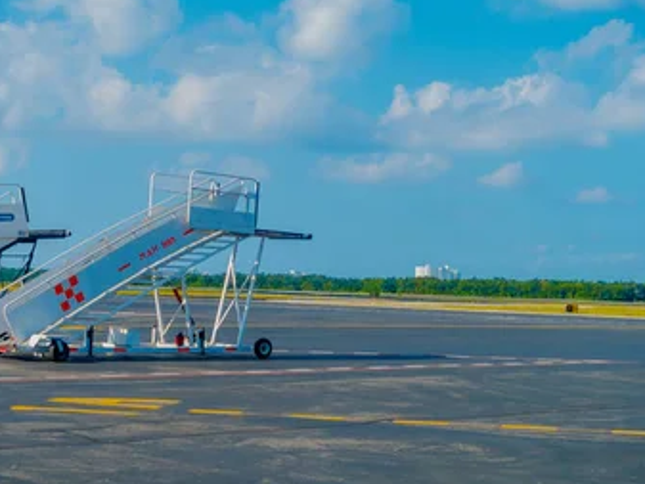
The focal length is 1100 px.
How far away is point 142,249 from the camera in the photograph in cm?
2856

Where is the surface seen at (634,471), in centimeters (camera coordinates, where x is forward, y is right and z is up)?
(1319, 371, -273)

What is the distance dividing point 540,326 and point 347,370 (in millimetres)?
30960

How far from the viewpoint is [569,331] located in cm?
5056

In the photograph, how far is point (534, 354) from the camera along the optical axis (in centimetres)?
3445

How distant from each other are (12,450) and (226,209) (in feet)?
56.6

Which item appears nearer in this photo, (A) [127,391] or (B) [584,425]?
(B) [584,425]

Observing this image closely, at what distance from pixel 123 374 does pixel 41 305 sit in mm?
3979

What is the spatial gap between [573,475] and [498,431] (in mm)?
3719

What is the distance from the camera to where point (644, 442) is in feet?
51.5

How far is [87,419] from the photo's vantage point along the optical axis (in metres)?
16.3

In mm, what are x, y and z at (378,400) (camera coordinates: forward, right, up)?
(20319, 1021, -2931)

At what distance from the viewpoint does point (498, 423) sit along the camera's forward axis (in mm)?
17443

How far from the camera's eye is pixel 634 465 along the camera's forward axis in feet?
44.7

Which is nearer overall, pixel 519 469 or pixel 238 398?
pixel 519 469

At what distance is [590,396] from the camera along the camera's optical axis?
22032mm

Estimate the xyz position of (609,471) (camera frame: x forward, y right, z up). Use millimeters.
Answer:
(13136, 3398, -2721)

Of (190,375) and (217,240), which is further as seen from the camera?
(217,240)

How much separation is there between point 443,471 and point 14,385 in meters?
11.1

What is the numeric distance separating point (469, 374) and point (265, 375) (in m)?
5.23

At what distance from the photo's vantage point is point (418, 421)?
1741 cm

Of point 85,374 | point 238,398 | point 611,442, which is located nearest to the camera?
point 611,442

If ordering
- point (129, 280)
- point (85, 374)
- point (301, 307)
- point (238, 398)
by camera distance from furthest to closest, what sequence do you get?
point (301, 307) > point (129, 280) > point (85, 374) > point (238, 398)
